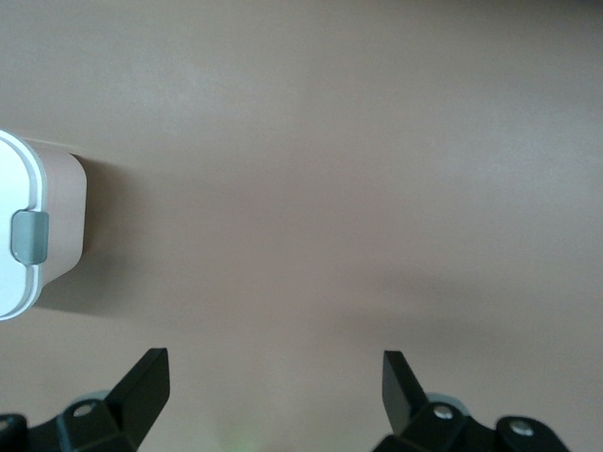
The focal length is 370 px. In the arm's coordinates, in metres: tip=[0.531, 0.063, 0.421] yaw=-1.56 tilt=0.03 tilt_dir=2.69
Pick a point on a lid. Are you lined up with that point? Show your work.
Lid: pixel (24, 218)
Where the gripper would land: (298, 226)
Gap right in the picture ≈ -0.320 m
Gap up in the picture ≈ 0.036 m
Picture right, in the arm's axes = (cos(yaw), sin(yaw)) = (cos(-1.56), sin(-1.56)) = (0.011, -1.000)
Picture up, in the arm's axes = (-sin(yaw), cos(yaw)) = (1.000, 0.011)
Move = gap right * picture right + gap up * picture up = -0.320 * (0.011, -1.000) + 0.036 * (1.000, 0.011) = (0.032, 0.320) m
Goal = tip + move = (0.531, 0.063) + (0.032, 0.320) = (0.563, 0.383) m
Distance to move = sqrt(0.032^2 + 0.320^2) = 0.322 m
Lined up (within 0.02 m)? 0.322 >= 0.02, so no
